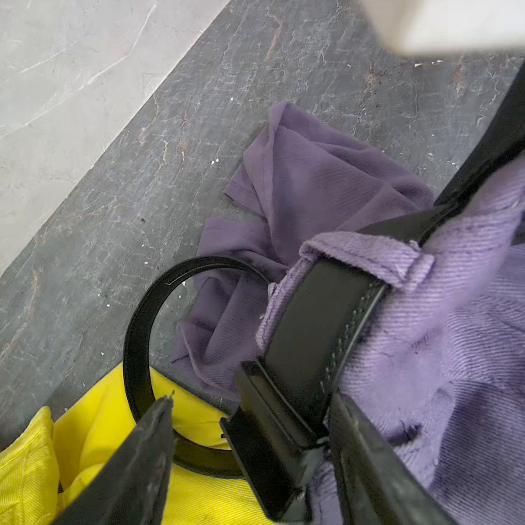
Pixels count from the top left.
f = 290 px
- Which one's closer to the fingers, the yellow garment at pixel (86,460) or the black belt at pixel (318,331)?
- the black belt
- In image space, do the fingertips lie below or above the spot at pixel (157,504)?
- above
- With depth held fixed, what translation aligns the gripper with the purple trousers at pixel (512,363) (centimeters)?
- right by 9.4 centimeters / up by 0.6 centimeters
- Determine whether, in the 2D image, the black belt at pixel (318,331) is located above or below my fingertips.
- above
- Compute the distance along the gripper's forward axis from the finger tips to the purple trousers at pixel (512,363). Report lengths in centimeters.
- approximately 1.5 centimeters
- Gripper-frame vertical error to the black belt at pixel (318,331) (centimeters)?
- up by 2.4 centimeters
